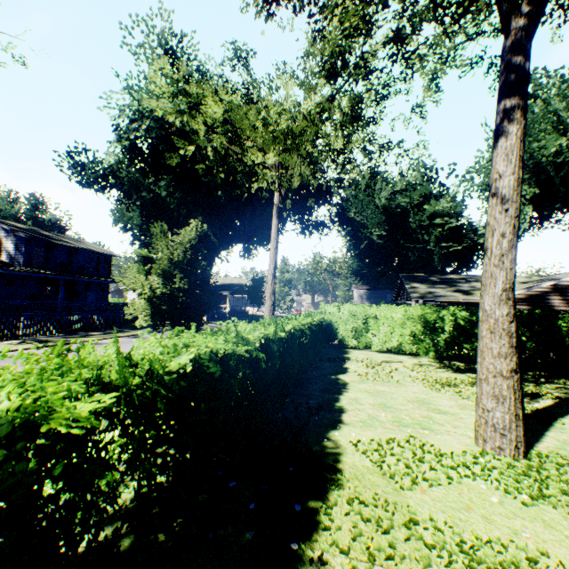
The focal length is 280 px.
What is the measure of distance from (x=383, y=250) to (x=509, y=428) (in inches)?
1814

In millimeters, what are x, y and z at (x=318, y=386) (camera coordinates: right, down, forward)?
(1174, 3491, 9758)

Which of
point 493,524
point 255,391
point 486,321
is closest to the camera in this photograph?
point 493,524

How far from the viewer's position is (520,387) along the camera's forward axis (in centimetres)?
563

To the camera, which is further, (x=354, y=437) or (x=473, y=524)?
(x=354, y=437)

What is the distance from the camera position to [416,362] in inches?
591

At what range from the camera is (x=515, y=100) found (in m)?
5.86

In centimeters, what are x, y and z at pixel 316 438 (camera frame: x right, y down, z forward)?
(67, 320, 591)

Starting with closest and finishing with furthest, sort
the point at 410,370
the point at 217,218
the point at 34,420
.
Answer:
the point at 34,420, the point at 410,370, the point at 217,218

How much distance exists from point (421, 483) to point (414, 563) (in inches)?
64.5

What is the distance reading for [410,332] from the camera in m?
16.5

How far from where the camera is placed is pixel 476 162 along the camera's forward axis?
26.9m

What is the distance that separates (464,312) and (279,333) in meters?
13.2

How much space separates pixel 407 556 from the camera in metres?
3.17

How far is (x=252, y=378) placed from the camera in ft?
16.7

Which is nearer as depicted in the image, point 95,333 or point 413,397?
point 413,397

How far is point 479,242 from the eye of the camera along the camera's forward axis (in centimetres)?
4331

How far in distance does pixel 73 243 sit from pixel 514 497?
4036 centimetres

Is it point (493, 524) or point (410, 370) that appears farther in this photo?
point (410, 370)

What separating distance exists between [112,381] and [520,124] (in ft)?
27.1

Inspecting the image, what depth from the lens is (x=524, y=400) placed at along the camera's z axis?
9023 millimetres

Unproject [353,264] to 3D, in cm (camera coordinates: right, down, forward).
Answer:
(1390, -403, 5738)

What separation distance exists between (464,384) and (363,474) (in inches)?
315
